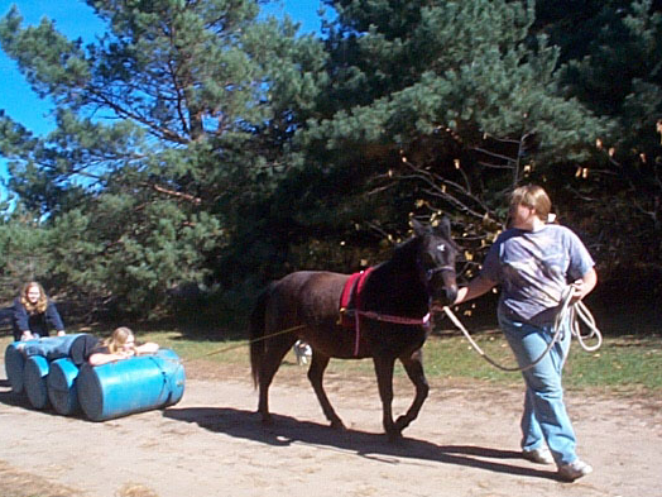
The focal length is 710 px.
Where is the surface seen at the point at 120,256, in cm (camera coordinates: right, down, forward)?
(-537, 19, 1798)

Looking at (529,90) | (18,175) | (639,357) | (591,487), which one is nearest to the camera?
(591,487)

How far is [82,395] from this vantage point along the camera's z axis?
8111 mm

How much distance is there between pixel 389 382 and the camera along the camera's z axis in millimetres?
6469

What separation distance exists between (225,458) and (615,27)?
36.1 feet

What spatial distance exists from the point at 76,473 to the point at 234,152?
12.7 metres

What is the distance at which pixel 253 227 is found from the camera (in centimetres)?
1743

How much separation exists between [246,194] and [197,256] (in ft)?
6.53

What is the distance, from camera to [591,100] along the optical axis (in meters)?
13.0

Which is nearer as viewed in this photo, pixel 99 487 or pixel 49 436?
pixel 99 487

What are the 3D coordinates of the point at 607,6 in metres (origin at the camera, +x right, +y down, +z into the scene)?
(5.32, -4.65, 13.71)

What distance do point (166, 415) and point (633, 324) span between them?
9.17 metres

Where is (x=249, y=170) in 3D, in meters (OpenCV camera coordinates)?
(-1.99, -1.91, 17.22)

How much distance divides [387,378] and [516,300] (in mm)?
1607

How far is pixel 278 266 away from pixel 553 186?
6686 mm

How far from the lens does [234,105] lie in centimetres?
1792

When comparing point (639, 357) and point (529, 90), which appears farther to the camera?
point (529, 90)

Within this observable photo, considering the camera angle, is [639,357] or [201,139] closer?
[639,357]

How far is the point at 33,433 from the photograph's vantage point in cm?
769

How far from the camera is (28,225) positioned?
1939 centimetres

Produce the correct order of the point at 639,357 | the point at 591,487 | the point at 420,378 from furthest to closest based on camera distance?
the point at 639,357 → the point at 420,378 → the point at 591,487

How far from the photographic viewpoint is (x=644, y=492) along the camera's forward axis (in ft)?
15.9

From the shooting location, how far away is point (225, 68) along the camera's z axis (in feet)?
59.2
